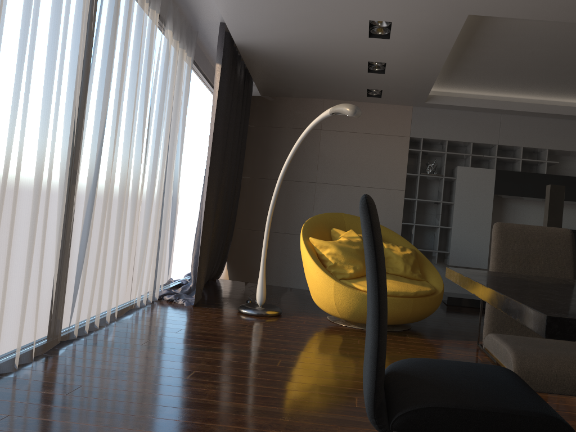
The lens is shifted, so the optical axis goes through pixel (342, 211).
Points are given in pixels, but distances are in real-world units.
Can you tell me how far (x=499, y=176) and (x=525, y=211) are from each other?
2.43 ft

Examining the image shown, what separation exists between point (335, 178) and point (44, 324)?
4.16 meters

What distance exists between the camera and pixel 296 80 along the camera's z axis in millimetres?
5759

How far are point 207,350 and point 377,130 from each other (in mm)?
4021

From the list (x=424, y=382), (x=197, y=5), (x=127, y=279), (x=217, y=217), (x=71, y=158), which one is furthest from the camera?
(x=217, y=217)

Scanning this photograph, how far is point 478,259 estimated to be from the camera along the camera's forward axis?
20.7 ft

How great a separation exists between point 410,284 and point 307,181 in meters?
2.52

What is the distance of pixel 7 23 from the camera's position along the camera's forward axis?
220 centimetres

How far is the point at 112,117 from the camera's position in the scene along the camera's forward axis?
3.30 meters

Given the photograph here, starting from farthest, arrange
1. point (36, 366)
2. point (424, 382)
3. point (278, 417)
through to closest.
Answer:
point (36, 366) > point (278, 417) > point (424, 382)

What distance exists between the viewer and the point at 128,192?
3694 mm

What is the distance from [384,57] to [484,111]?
215cm

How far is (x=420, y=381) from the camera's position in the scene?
133cm

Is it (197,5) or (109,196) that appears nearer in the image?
(109,196)

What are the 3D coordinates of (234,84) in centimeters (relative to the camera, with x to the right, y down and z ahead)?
(-119, -141, 548)

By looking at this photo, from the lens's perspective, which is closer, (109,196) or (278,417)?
(278,417)

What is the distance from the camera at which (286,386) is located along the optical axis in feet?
8.63

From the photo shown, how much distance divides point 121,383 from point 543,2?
136 inches

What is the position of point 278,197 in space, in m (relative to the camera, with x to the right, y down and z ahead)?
(-0.84, -0.18, 6.54)

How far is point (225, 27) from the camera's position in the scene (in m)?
4.71

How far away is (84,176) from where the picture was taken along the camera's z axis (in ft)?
9.93

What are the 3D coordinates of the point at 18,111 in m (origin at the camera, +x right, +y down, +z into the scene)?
(-1.51, -0.47, 2.32)
